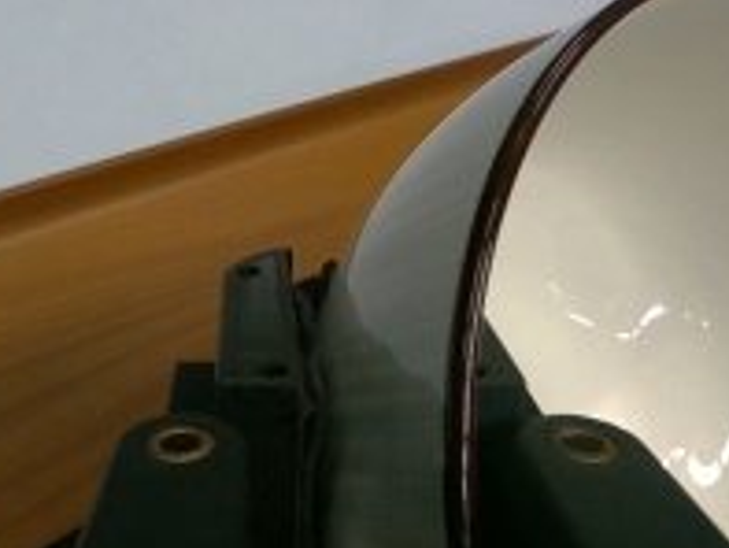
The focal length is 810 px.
Of the point at <249, 438> and the point at <727, 479>, the one sitting further away is the point at <727, 479>.
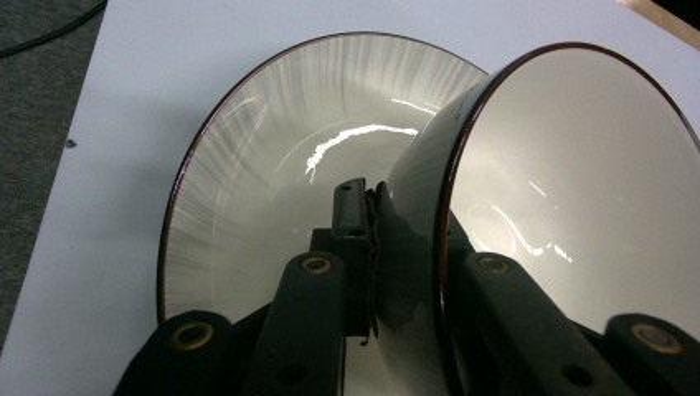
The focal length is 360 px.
Of the point at <416, 324> and the point at <644, 152>, the one sitting further away is the point at <644, 152>.
